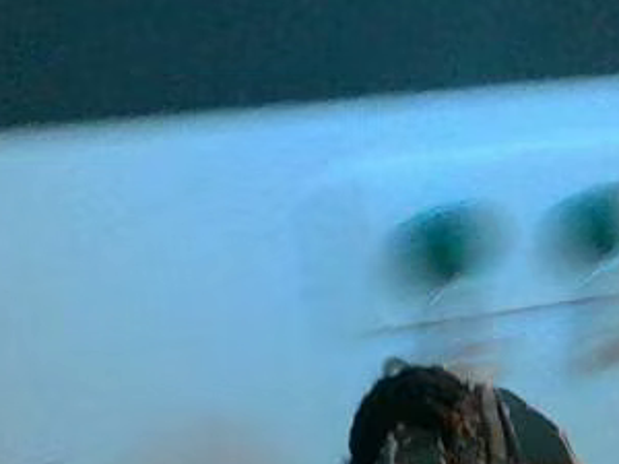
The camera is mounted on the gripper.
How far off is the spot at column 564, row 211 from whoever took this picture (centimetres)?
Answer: About 21.9 centimetres
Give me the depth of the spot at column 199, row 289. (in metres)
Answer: About 0.204 metres
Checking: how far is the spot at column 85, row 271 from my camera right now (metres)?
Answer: About 0.200 metres
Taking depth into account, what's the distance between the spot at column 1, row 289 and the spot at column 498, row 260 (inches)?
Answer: About 4.8 inches
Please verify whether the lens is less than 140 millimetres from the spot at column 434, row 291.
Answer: No
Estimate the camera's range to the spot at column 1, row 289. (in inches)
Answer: About 7.8 inches
